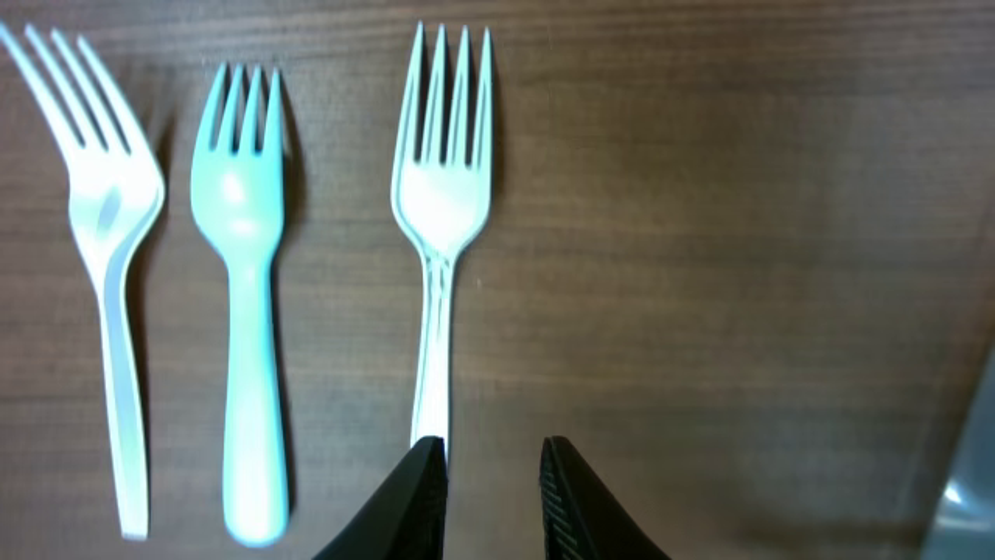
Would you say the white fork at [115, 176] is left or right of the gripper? Left.
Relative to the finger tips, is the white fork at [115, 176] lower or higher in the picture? Higher.
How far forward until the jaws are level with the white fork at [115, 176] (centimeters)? ~7.4 centimeters.
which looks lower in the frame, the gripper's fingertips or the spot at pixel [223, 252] The gripper's fingertips.
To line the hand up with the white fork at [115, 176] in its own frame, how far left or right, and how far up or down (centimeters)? Left by 11.1 centimeters; up by 3.5 centimeters.
